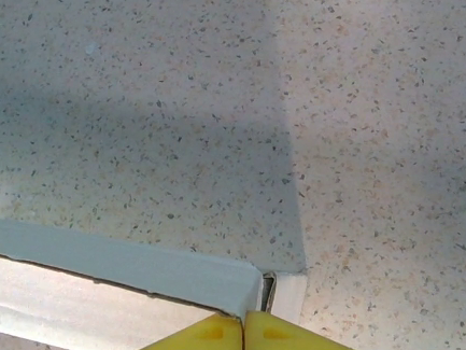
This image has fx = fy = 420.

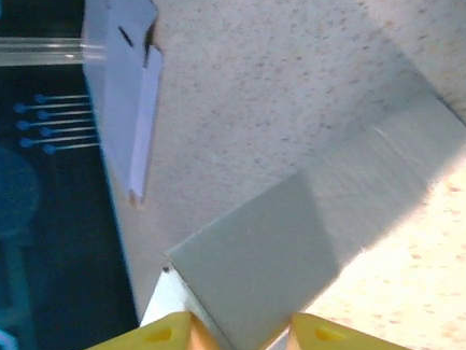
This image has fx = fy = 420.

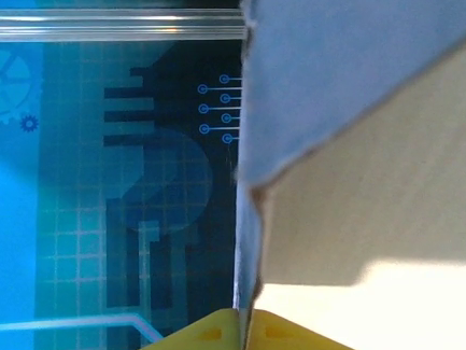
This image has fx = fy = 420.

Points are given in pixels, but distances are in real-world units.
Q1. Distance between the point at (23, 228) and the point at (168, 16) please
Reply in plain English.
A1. Close to 436 millimeters.

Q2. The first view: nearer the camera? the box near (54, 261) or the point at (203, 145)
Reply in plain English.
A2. Pretty sure it's the box near (54, 261).

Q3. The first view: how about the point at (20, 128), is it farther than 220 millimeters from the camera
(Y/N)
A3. Y

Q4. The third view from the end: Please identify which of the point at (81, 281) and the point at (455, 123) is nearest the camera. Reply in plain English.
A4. The nearer one is the point at (81, 281).

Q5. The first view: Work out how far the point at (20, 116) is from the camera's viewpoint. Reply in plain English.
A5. It's roughly 297 millimeters from the lens.

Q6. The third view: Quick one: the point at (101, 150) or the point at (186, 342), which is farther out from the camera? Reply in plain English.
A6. Looks like the point at (101, 150).

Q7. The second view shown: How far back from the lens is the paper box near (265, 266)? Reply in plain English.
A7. Its depth is about 91 millimeters.

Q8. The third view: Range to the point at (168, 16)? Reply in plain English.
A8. Its depth is about 749 millimeters.

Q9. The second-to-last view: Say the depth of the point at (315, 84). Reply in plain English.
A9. Roughly 235 millimeters from the viewpoint.

